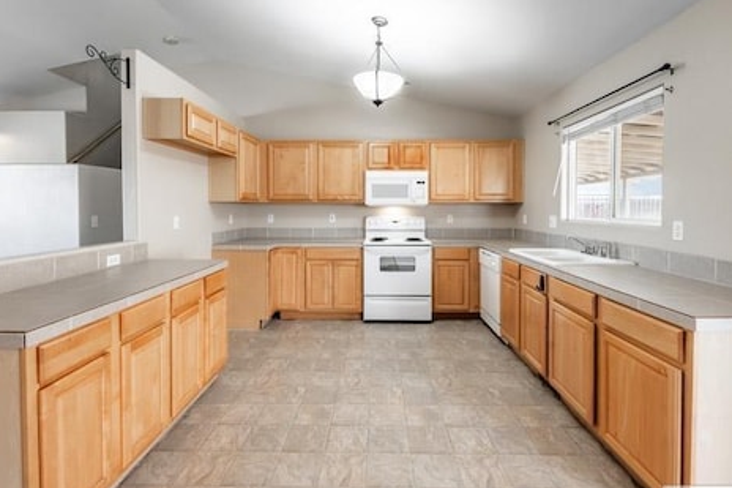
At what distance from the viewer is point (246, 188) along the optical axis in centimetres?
426

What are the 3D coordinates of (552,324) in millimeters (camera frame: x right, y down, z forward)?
(1220, 507, 2570)

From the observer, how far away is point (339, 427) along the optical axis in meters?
2.35

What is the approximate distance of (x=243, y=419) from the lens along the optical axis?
96.2 inches

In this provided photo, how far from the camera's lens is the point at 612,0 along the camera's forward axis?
6.59 feet

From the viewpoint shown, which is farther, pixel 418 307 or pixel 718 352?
pixel 418 307

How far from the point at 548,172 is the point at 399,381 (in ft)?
8.25

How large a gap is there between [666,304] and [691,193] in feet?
3.04

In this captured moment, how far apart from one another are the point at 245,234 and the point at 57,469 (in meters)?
3.70

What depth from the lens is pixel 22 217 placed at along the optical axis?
322cm

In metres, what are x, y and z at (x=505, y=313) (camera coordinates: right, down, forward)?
(1.25, 0.59, 3.51)

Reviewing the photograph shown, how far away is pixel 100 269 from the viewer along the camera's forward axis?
2385mm

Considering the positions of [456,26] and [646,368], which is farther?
[456,26]

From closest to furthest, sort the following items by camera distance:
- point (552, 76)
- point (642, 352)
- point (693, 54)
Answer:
point (642, 352) < point (693, 54) < point (552, 76)

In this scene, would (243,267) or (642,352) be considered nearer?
(642,352)

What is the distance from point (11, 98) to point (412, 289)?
533 centimetres

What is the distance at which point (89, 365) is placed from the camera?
60.3 inches

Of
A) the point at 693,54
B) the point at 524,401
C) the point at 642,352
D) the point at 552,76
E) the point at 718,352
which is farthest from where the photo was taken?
the point at 552,76

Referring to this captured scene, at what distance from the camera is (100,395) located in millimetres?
1605

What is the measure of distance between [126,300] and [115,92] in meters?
3.49

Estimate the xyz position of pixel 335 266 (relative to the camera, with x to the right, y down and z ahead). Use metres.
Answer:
(-0.33, 0.22, 4.41)

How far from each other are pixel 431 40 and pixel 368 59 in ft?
2.85

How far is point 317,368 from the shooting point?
10.4 ft
